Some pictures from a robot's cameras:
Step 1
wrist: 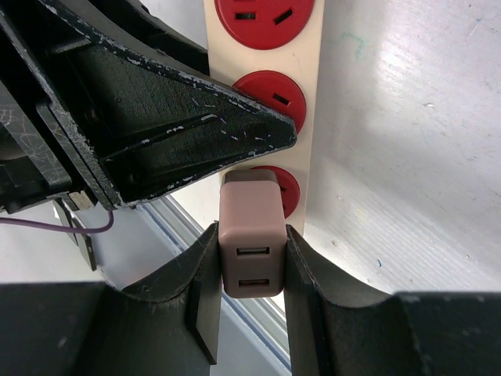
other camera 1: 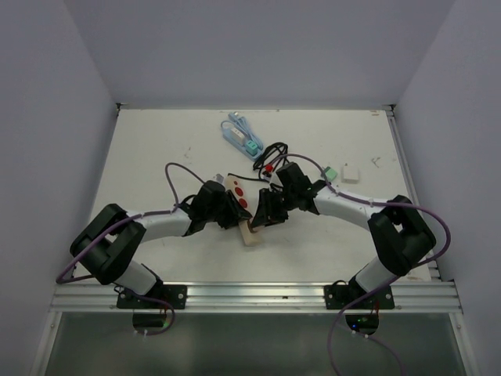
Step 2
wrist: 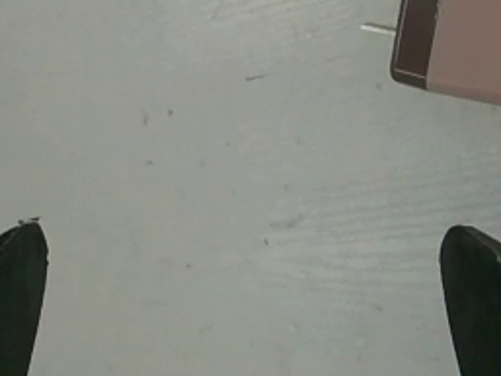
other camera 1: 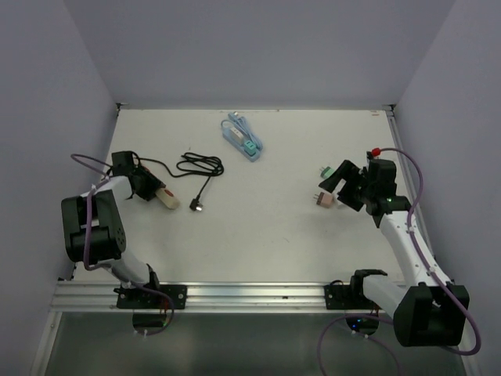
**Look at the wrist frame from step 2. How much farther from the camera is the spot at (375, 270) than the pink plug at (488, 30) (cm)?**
It's 7.7 centimeters farther away.

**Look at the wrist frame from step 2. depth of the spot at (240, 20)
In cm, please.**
Around 29.9 centimeters.

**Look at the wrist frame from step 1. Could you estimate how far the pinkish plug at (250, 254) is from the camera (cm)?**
About 11.8 centimeters.

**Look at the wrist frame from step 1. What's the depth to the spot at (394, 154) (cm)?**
Its depth is about 15.6 centimeters.

